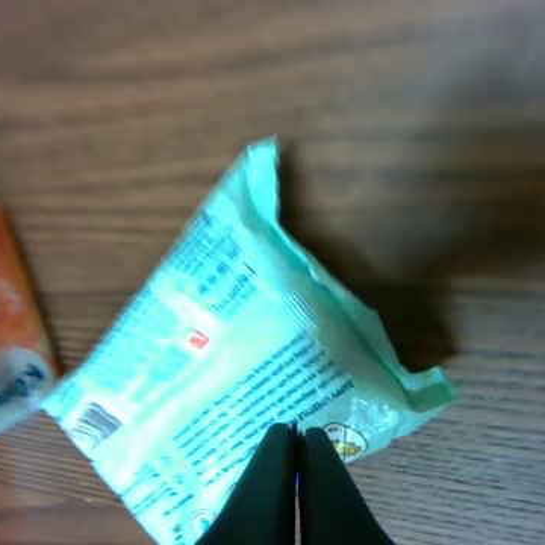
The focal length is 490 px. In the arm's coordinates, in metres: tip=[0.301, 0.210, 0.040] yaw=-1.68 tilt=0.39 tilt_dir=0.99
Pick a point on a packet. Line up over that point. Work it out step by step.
Packet: pixel (242, 347)
Spot straight below the gripper: (332, 398)
Error right in the picture ≈ -0.025 m
Error up in the picture ≈ 0.007 m
Picture right, in the arm's axes = (cos(yaw), sin(yaw)) = (cos(-1.68), sin(-1.68)) = (-0.109, -0.994)
Picture up, in the arm's axes = (-sin(yaw), cos(yaw)) = (0.994, -0.109)
Move = error right · picture right + error up · picture up = -0.025 · (-0.109, -0.994) + 0.007 · (0.994, -0.109) = (0.010, 0.024) m
Target = tip + move = (0.301, 0.210) + (0.010, 0.024) = (0.311, 0.234) m
Length of the move = √(0.010² + 0.024²) = 0.026 m
Lined up to begin with (within 0.02 m)? 0.026 ≥ 0.02, so no
